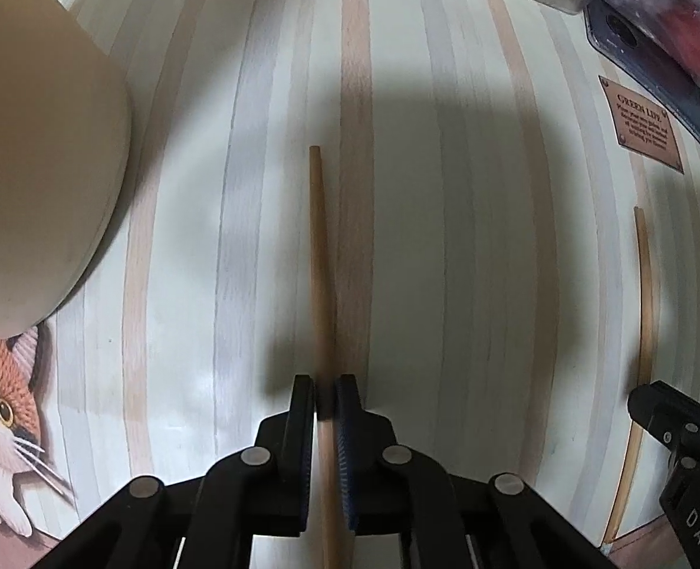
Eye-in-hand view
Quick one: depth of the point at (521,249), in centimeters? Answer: It's about 13.8 cm away.
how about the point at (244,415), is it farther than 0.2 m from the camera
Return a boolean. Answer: false
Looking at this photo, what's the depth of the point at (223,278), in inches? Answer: Roughly 5.0 in from the viewpoint.
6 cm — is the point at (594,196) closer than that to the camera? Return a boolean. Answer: false
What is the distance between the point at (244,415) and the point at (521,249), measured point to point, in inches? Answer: Close to 5.0 in.
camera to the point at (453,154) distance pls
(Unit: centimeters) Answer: Close to 13.8 cm.
